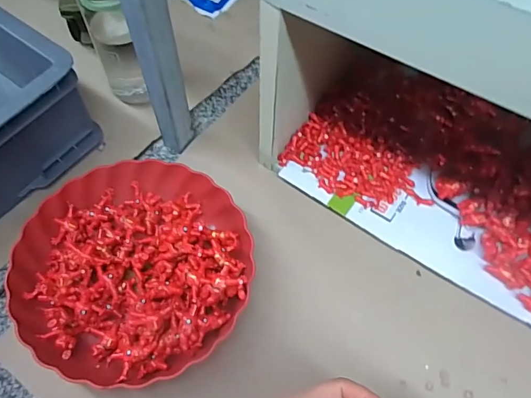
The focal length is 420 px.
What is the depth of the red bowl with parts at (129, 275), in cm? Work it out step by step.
Endpoints: (7, 270), (255, 270)
Real size ≈ 26.2 cm
Apparent size = 255 − 7 = 248 px
Depth = focal length × real size / apparent size = 420 × 26.2 / 248 = 44.4 cm
